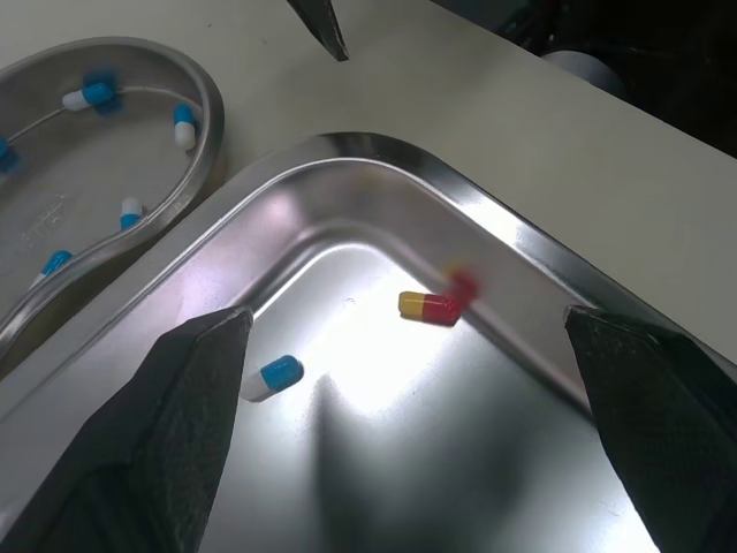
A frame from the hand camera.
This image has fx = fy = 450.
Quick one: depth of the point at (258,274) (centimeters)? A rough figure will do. 15 centimeters or so.
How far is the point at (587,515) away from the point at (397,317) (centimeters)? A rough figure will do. Roughly 7 centimeters.
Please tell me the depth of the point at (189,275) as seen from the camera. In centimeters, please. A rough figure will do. It's about 14 centimeters away.
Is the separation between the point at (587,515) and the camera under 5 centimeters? No
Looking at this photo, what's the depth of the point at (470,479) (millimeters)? 125 millimeters, roughly.
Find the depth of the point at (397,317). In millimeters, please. Estimated at 145 millimeters.
